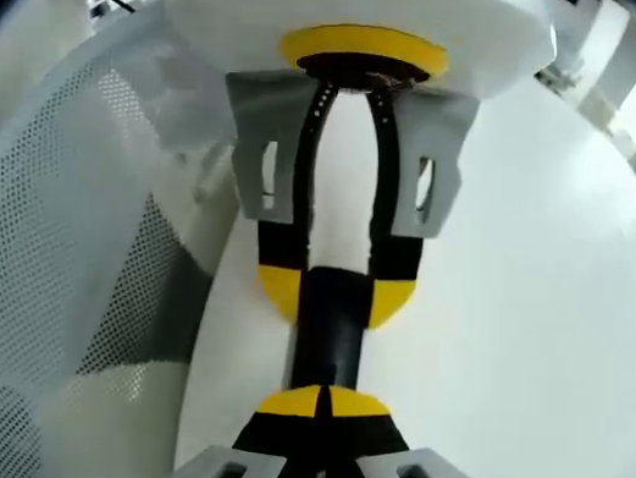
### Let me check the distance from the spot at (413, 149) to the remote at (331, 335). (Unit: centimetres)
Roughly 10.8 cm in a straight line.

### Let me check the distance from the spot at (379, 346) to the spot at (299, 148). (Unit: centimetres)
Roughly 13.3 cm in a straight line.

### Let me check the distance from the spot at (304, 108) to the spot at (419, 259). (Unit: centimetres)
Roughly 8.4 cm in a straight line.

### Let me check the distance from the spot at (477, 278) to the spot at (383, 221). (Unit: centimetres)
Roughly 12.8 cm in a straight line.

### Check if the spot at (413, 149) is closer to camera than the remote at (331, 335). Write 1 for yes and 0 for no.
1

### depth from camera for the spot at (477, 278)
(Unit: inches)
7.1 in, roughly.

